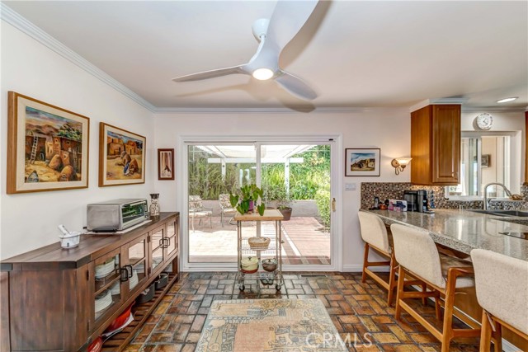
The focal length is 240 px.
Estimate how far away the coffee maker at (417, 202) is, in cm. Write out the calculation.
Opposite edges: (403, 197), (427, 197)
Actual size ≈ 31.4 cm
Size in pixels = 427 - 403 = 24 px
Depth = focal length * actual size / size in pixels = 240 * 31.4 / 24 = 314.0 cm
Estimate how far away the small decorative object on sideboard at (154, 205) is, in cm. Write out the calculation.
Opposite edges: (154, 193), (154, 217)
Actual size ≈ 29.3 cm
Size in pixels = 217 - 193 = 24 px
Depth = focal length * actual size / size in pixels = 240 * 29.3 / 24 = 293.0 cm
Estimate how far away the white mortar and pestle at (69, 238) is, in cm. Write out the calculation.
Opposite edges: (62, 224), (62, 248)
Actual size ≈ 16.3 cm
Size in pixels = 248 - 224 = 24 px
Depth = focal length * actual size / size in pixels = 240 * 16.3 / 24 = 163.0 cm
